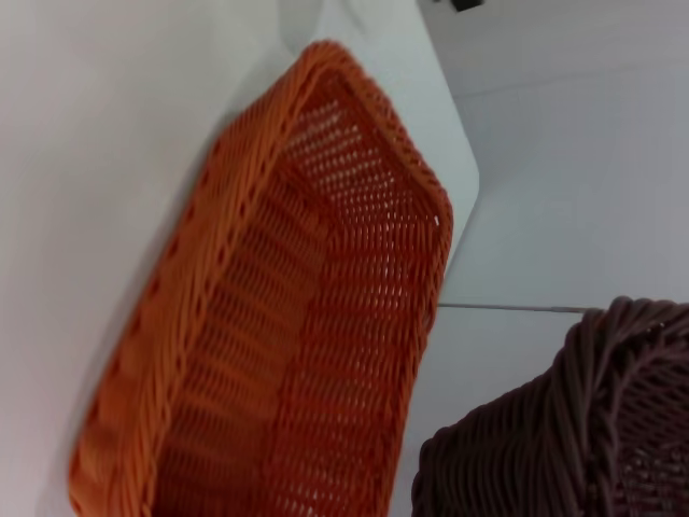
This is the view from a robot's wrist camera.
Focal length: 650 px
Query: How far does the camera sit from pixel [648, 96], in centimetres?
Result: The camera is 66 centimetres from pixel [648, 96].
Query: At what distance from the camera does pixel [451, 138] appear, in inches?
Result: It's roughly 26 inches from the lens.
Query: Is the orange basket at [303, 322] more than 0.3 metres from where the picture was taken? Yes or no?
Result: Yes.
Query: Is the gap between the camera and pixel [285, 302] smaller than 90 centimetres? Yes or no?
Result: Yes.
